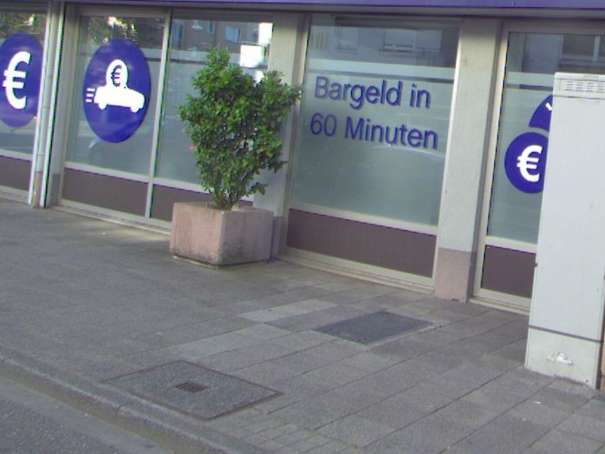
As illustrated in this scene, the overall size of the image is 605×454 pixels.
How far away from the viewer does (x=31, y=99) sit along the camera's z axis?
36.1ft

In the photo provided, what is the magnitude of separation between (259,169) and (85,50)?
393 centimetres

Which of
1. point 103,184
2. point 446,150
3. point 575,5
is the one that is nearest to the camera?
point 575,5

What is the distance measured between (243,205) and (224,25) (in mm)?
3203

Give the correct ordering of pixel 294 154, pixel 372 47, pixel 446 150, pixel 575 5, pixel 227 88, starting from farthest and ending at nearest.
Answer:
pixel 372 47
pixel 294 154
pixel 227 88
pixel 446 150
pixel 575 5

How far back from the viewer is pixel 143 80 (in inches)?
381

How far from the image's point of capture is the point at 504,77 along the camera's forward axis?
261 inches

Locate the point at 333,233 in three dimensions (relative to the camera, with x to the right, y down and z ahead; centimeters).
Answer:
(32, 7, 784)

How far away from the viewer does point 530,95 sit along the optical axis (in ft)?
21.2

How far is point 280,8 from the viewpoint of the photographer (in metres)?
7.86

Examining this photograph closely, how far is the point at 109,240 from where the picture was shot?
8.83 m

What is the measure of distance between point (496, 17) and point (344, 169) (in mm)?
2501

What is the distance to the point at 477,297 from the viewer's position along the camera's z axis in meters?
6.83

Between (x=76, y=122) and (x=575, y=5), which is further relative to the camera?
(x=76, y=122)

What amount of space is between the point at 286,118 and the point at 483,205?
2.05 m

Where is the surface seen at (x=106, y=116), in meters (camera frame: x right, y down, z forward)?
(-2.27, -1.28, 10.09)

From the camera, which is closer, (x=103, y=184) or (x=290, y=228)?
(x=290, y=228)

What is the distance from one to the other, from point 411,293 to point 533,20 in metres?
2.58

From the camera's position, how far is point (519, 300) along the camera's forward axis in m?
6.57

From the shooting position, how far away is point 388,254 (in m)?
7.45

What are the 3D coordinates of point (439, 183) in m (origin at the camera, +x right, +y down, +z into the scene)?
(1.25, -0.38, 7.12)

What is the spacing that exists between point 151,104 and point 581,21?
532 cm

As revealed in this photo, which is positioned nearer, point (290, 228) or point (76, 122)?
point (290, 228)
